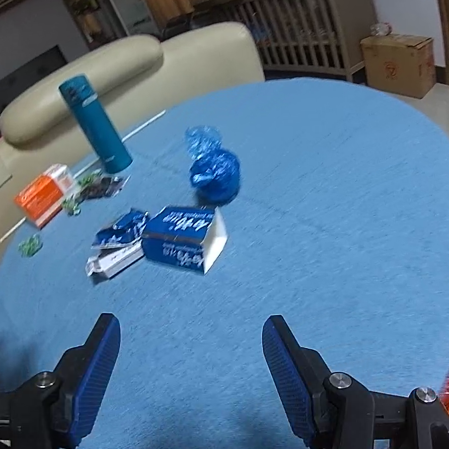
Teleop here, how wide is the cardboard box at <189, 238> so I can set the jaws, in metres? Around 0.094 m
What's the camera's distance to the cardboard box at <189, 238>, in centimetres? Around 32.4 cm
